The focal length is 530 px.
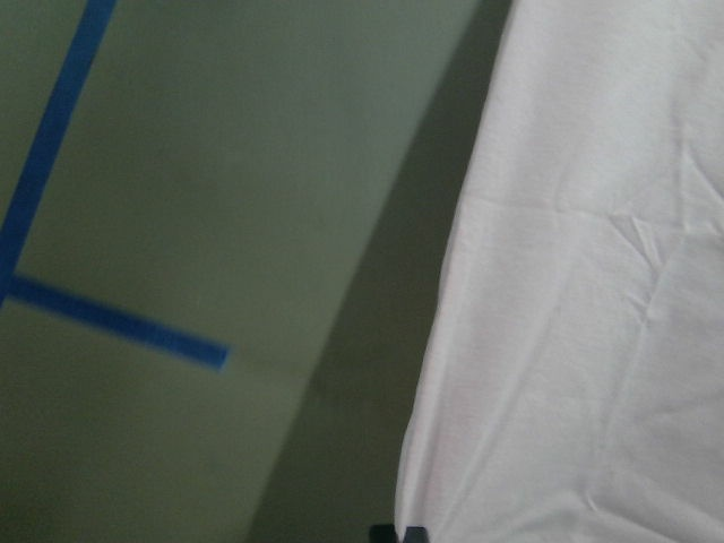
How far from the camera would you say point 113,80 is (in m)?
0.20

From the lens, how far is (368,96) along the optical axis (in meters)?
0.21

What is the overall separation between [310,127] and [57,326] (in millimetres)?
128

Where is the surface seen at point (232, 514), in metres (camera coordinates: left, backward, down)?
(0.053, -0.215, 0.098)

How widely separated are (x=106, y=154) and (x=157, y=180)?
0.02m

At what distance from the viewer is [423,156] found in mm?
211

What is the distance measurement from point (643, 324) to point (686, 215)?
4.8 centimetres

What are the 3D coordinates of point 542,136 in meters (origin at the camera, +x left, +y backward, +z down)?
(-0.072, -0.212, -0.056)

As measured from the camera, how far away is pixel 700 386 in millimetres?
221

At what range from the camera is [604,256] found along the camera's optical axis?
0.715ft

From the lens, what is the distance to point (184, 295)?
0.688ft

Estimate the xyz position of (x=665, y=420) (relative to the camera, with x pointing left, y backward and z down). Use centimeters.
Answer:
(-12.8, -22.2, 6.2)

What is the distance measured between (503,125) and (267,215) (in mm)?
101

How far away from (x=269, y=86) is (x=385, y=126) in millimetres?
48

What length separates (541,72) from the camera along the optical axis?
0.21m

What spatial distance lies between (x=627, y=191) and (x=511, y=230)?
0.168 feet

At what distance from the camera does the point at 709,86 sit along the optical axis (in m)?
0.21

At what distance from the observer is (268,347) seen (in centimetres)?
21.3
